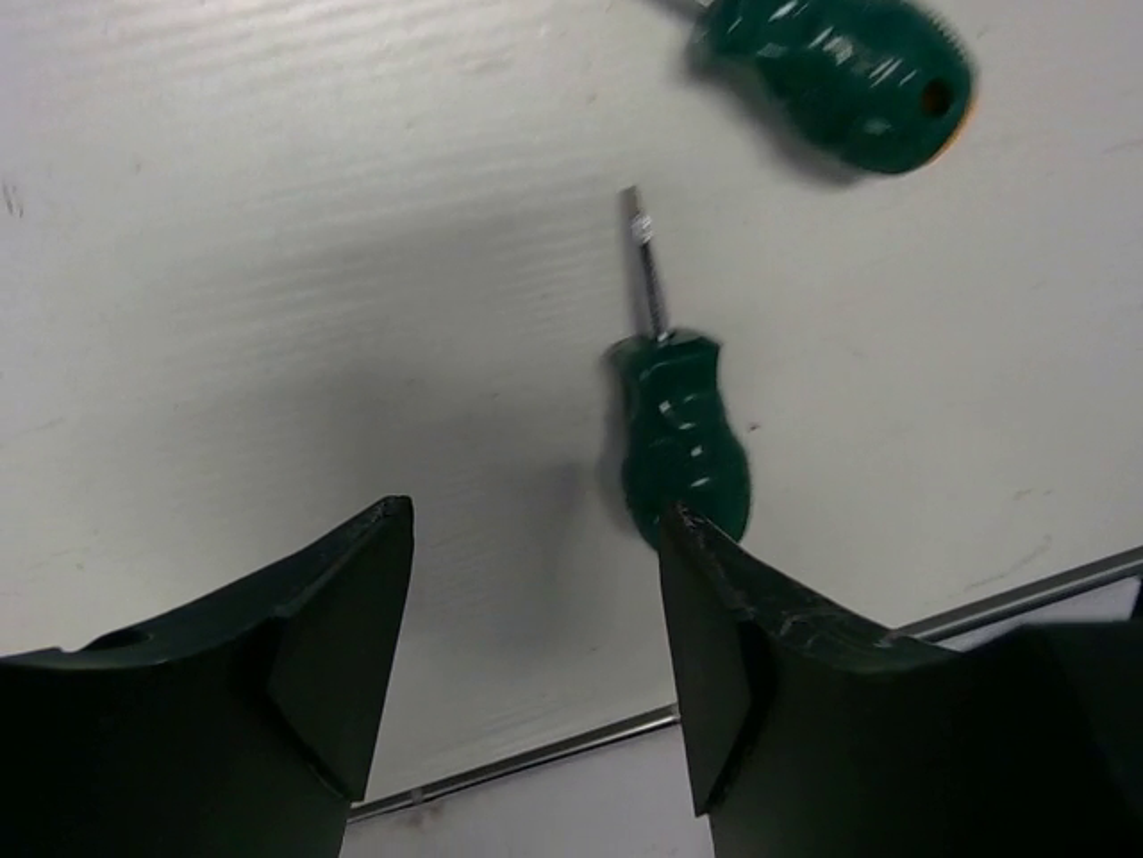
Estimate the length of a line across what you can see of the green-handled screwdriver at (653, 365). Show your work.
True size ≈ 2.5 cm
Endpoints: (616, 369), (717, 360)
Size in pixels = sqrt((717 - 616)^2 + (369 - 360)^2) = 101 px
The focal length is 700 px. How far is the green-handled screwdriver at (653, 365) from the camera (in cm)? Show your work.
Distance from the camera = focal length * true size / size in pixels = 700 * 2.5 / 101 = 17.3 cm
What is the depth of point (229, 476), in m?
0.18
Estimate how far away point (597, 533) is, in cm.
21.0
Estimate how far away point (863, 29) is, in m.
0.14
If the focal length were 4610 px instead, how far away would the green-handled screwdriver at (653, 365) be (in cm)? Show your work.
Distance from the camera = focal length * true size / size in pixels = 4610 * 2.5 / 101 = 114.1 cm
